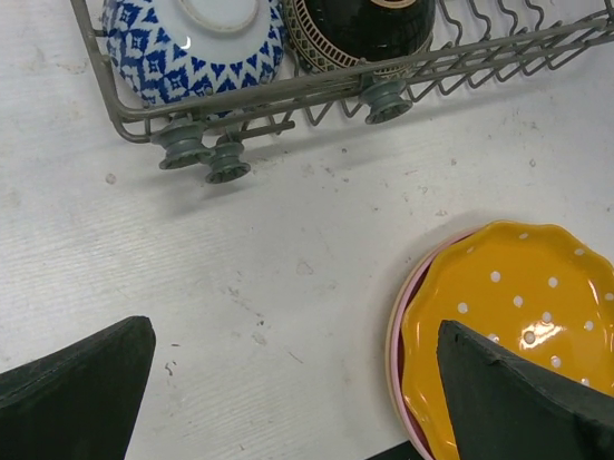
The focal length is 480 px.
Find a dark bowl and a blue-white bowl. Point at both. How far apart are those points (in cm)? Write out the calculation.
Dark bowl: pixel (343, 30), depth ≈ 30.6 cm
Blue-white bowl: pixel (189, 47), depth ≈ 27.2 cm
Gap in the image plane ≈ 9.3 cm
Depth gap = 30.6 − 27.2 = 3.4 cm
Straight-line distance = √(gap in the image plane² + depth gap²) = √(9.3² + 3.4²) = 9.9 cm
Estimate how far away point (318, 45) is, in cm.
31.5
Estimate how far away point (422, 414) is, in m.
0.323
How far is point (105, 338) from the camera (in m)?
0.121
